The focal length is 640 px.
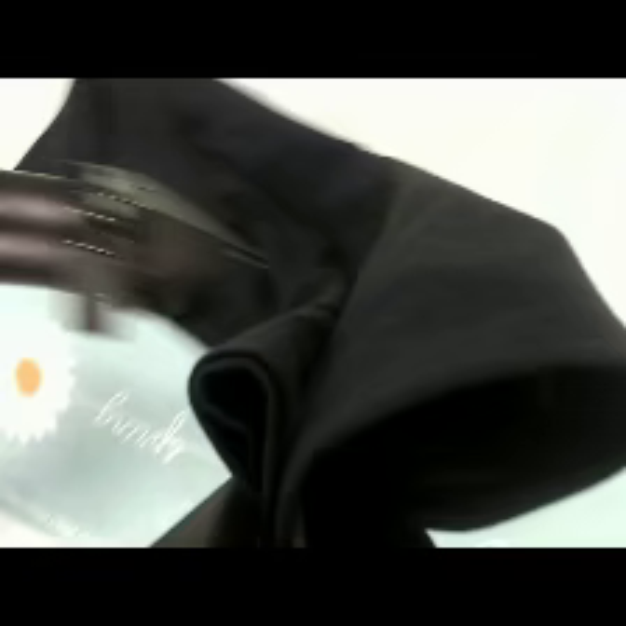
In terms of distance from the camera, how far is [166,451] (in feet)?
1.75

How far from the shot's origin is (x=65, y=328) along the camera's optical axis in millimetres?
597

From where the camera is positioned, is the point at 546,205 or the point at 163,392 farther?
the point at 163,392

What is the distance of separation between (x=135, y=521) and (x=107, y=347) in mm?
153

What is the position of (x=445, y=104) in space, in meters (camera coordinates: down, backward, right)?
(-0.156, -0.413, 0.112)

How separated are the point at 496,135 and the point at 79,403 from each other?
0.41 meters

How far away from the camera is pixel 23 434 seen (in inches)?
24.05

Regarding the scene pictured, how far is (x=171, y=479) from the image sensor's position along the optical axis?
529mm

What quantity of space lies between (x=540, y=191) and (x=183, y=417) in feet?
1.02

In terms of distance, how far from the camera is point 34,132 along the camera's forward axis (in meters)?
0.63

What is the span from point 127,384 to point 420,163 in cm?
30.3

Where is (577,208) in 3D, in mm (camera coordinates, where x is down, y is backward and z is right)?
(-81, -374, 178)

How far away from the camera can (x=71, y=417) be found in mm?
582

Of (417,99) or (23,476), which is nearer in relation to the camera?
(417,99)

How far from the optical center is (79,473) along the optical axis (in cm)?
57.8

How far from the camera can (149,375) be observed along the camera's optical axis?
1.789ft

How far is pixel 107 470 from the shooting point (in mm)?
561

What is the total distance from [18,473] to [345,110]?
0.45m

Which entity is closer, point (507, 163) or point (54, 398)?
point (507, 163)

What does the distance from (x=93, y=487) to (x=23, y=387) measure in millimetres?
127

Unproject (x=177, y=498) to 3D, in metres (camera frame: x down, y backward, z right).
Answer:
(0.124, -0.526, -0.077)
